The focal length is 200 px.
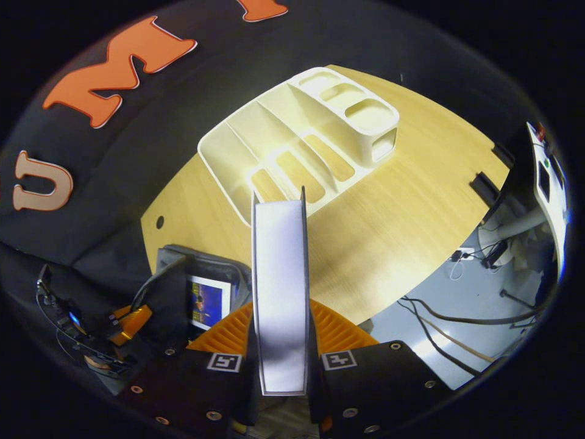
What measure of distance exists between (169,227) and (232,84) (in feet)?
1.86

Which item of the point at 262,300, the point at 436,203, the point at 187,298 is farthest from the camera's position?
the point at 187,298

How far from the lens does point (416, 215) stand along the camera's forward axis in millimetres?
330

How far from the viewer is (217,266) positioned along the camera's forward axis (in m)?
0.43

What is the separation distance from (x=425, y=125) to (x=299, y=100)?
1.074 feet

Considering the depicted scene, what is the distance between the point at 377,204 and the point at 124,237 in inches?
33.45

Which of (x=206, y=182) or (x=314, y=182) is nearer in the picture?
(x=314, y=182)

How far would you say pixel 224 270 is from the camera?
416mm

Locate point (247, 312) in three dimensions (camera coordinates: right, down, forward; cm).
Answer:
(-3.0, 7.2, 11.7)

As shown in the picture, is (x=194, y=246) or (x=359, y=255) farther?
(x=194, y=246)

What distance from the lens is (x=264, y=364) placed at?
9.0 cm

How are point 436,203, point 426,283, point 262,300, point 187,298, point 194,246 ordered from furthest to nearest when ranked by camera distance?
point 426,283, point 194,246, point 187,298, point 436,203, point 262,300

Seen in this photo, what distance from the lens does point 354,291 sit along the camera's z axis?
331 mm

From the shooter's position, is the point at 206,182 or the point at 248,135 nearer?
the point at 248,135

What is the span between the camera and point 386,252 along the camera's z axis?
333 millimetres

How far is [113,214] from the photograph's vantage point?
489 millimetres

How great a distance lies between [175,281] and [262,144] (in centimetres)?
40.9

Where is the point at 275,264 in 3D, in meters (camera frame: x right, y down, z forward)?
(-0.009, 0.029, 0.107)

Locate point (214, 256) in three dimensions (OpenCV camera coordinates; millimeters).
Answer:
(-191, 104, 446)

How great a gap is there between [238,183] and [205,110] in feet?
1.05

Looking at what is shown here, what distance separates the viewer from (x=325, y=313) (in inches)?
4.56

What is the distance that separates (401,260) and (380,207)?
122 millimetres

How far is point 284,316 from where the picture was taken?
99 millimetres
